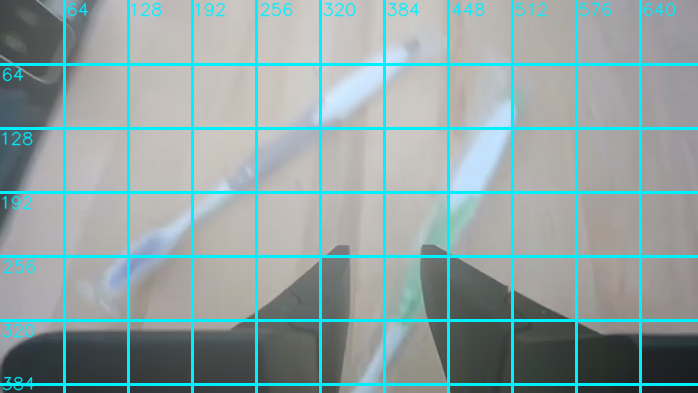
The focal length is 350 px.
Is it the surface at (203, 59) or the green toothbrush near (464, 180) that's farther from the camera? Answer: the surface at (203, 59)
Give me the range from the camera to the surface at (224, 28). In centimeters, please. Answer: 21.0 cm
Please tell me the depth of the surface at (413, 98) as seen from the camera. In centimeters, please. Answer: 17.7 cm
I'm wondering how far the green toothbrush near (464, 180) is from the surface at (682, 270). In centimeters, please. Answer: 8.8 cm
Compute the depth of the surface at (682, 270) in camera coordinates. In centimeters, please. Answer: 13.5 cm
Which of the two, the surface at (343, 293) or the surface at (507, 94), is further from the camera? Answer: the surface at (507, 94)
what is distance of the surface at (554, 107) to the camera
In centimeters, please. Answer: 16.6 cm
